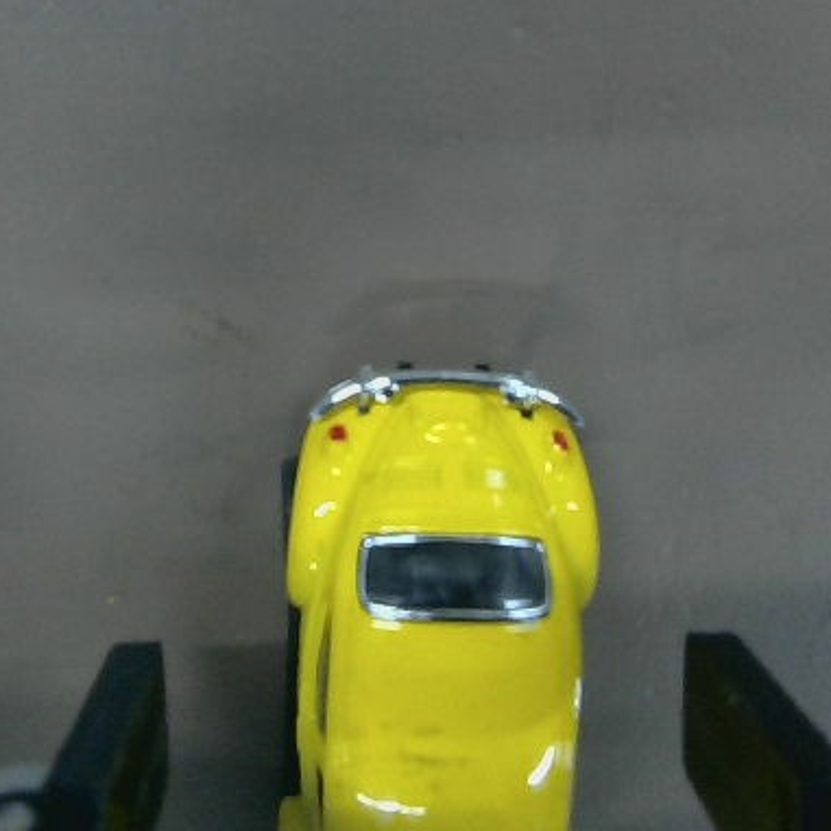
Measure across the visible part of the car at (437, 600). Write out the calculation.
Real size ≈ 4.3 cm
Edge pixels: (285, 598), (589, 603)
Apparent size = √((589 - 285)² + (603 - 598)²) = 304 px
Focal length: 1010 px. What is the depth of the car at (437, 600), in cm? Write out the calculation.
Distance from the camera = focal length × real size / apparent size = 1010 × 4.3 / 304 = 14.3 cm
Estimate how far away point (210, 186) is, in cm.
15.8
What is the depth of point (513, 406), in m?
0.149
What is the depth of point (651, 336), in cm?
16.3
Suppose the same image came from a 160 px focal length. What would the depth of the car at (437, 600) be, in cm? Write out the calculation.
Distance from the camera = focal length × real size / apparent size = 160 × 4.3 / 304 = 2.3 cm
